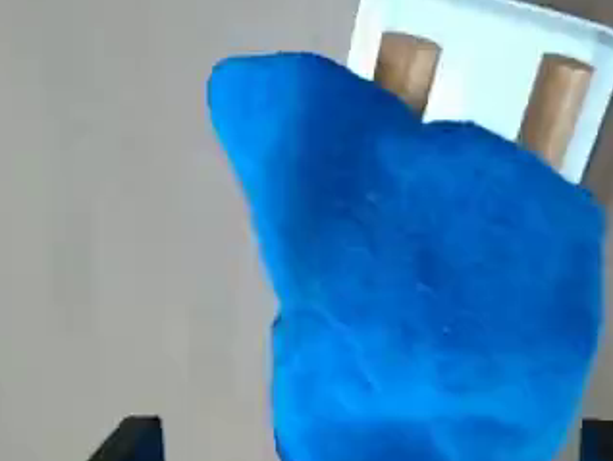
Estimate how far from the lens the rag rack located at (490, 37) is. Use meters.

0.30 meters

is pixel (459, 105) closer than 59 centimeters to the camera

yes

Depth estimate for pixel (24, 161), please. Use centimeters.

39 centimeters

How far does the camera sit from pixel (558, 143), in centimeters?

21 centimeters

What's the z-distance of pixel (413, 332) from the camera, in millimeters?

183 millimeters

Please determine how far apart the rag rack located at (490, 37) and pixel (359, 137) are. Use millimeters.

141 millimeters

